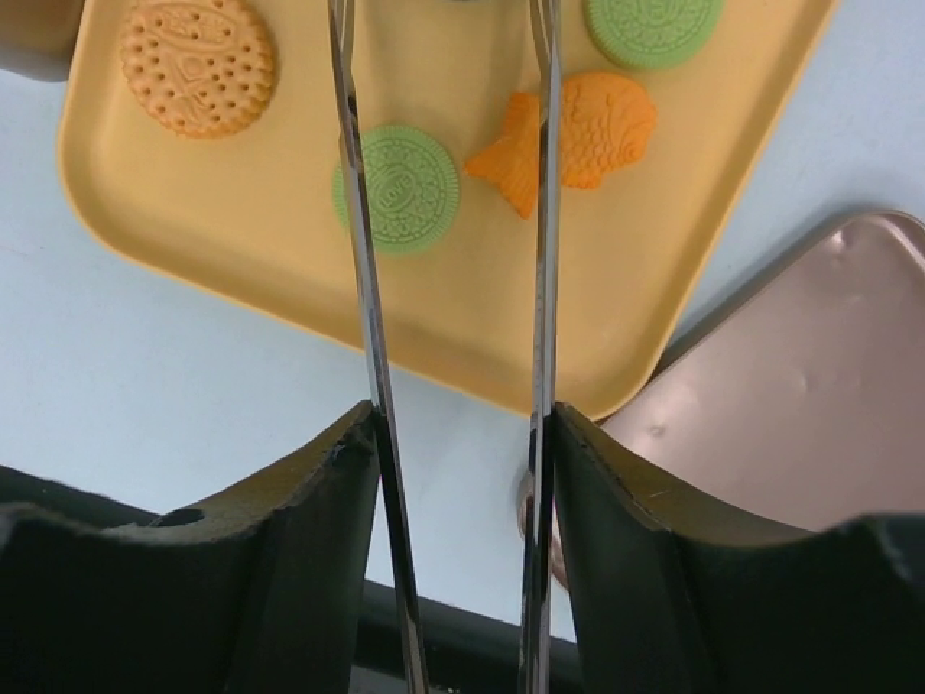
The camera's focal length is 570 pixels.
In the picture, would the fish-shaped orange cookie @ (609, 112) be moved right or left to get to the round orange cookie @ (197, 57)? left
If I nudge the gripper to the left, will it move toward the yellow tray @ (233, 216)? Yes
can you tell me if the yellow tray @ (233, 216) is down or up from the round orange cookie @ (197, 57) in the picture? down
